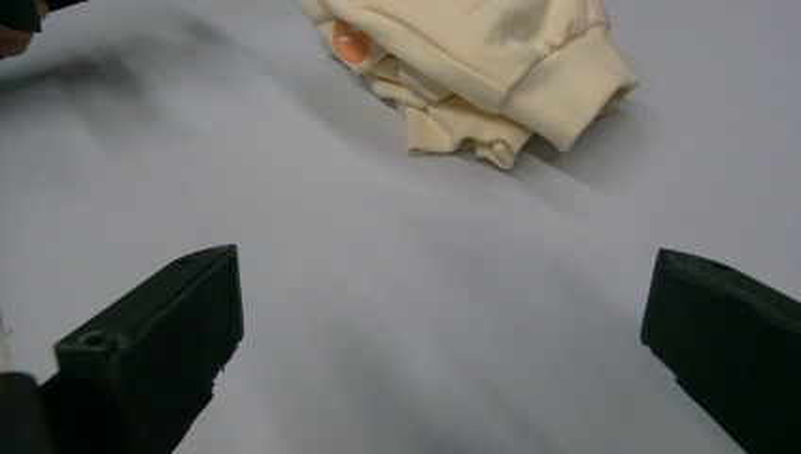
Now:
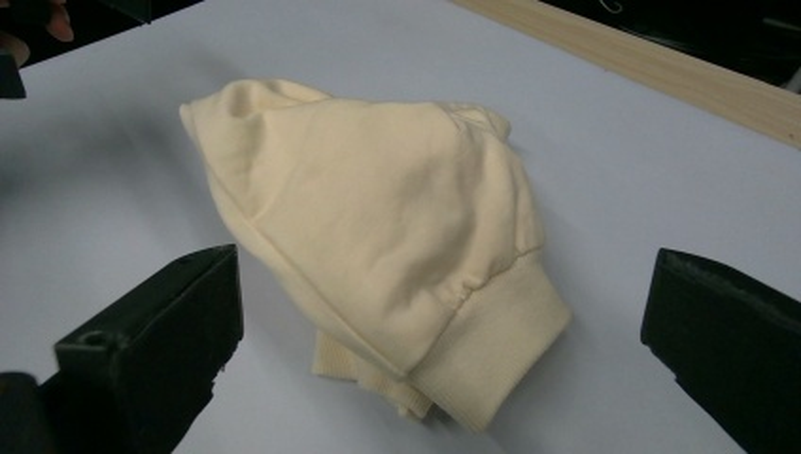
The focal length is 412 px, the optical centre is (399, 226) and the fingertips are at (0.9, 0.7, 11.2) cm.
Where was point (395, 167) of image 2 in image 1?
out of view
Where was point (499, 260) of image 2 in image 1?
[575, 24]
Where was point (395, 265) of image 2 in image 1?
[491, 11]
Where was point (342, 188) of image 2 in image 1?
out of view
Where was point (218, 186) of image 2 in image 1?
out of view
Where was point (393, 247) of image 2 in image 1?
[488, 1]
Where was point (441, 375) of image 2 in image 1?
[535, 98]
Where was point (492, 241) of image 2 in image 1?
[568, 8]
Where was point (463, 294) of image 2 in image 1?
[547, 49]
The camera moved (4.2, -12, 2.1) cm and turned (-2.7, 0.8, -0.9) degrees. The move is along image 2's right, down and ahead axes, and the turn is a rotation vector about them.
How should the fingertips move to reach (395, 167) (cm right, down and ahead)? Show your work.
Same point in image 1: out of view, so can't triangulate
Depth ≈ 17.4 cm
Right of the camera = (x − centre x) × depth / focal length = (395 − 399) × 17.4 / 412 = -0.2 cm
Down from the camera = (y − centre y) × depth / focal length = (167 − 226) × 17.4 / 412 = -2.5 cm
Offset = (right, down, depth) − fingertips = (-0.2, -2.5, 17.4) − (0.9, 0.7, 11.2) = (-1.1, -3.2, 6.2) cm
Between the fingers? no
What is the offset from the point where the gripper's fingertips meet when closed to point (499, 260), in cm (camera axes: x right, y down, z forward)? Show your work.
Same point in image 1: (575, 24)
Lens distortion: small
Corrected for the turn = (575, 24) rotated by (2.7, -0.8, 0.9) degrees = (576, 3)
Parallax in y = 3 − 260 = -257 px
Pixels from centre = 3 − 226 = -223 px
Depth = (focal length × move down − pixels from centre × move ahead) / parallax = (412 × (-12) − (-223) × 2.1) / (-257) = (-4944 − (-468.3)) / (-257) = -4475.7 / (-257) = 17.4 cm
Right of the camera = (x − centre x) × depth / focal length = (499 − 399) × 17.4 / 412 = 4.2 cm
Down from the camera = (y − centre y) × depth / focal length = (260 − 226) × 17.4 / 412 = 1.4 cm
Offset = (right, down, depth) − fingertips = (4.2, 1.4, 17.4) − (0.9, 0.7, 11.2) = (3.3, 0.7, 6.2) cm
Between the fingers? no
